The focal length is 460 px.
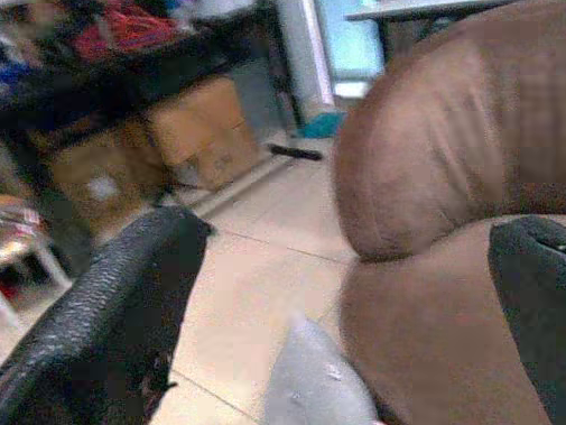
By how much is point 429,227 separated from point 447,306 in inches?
7.46

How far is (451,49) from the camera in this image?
0.81m

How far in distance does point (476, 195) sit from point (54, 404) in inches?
34.15

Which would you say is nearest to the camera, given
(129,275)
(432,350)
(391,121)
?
(129,275)

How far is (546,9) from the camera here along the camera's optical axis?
0.78m

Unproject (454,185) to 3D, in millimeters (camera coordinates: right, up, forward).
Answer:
(315, 49, 816)

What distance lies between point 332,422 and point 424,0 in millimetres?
991

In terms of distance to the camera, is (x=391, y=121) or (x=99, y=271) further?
(x=391, y=121)

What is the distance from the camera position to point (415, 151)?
0.78 m

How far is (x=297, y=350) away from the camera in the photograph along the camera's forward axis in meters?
0.74

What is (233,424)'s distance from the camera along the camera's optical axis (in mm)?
1083

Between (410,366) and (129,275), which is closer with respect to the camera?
(129,275)

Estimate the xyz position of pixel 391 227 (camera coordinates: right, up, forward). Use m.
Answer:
(0.190, -0.025, 0.783)

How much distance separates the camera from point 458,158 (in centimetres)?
80.6

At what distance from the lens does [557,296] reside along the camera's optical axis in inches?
2.86

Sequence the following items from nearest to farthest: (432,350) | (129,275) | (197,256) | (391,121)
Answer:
(129,275) → (197,256) → (432,350) → (391,121)

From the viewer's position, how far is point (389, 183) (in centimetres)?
76.2

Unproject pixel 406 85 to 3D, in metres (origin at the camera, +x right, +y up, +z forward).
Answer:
(0.220, 0.225, 0.792)

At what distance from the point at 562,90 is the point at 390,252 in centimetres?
41.0

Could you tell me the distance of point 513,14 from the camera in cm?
80.5

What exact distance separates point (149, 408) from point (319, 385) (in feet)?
2.08

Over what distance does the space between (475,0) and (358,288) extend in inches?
26.76

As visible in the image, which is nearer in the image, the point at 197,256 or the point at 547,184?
the point at 197,256
